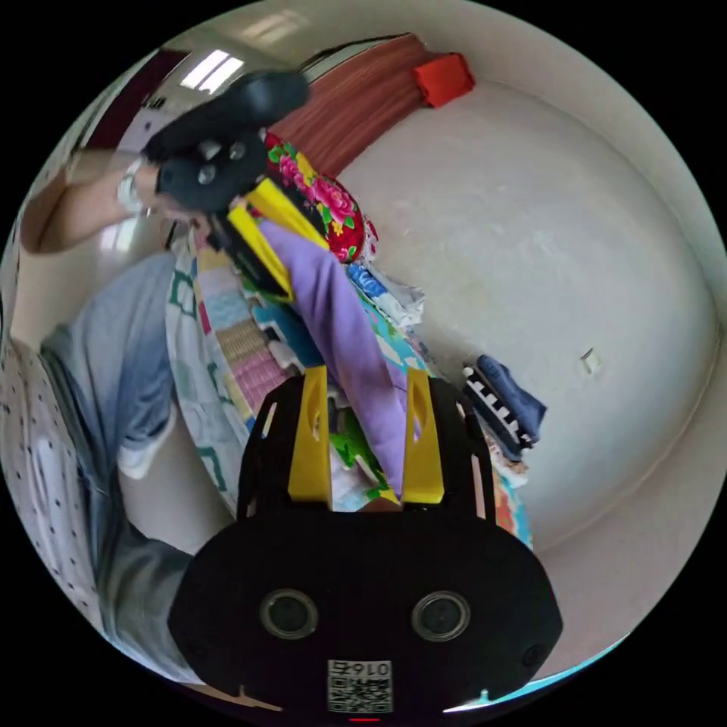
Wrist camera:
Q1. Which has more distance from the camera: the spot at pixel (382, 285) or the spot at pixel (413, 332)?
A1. That's the spot at pixel (413, 332).

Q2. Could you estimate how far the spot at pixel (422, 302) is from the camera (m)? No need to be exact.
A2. It's 1.3 m away.

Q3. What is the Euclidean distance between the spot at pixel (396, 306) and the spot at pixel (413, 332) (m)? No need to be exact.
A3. About 0.4 m.

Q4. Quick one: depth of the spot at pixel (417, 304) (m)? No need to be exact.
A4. Approximately 1.2 m.

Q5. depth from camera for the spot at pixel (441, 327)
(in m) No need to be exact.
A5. About 1.4 m from the camera.

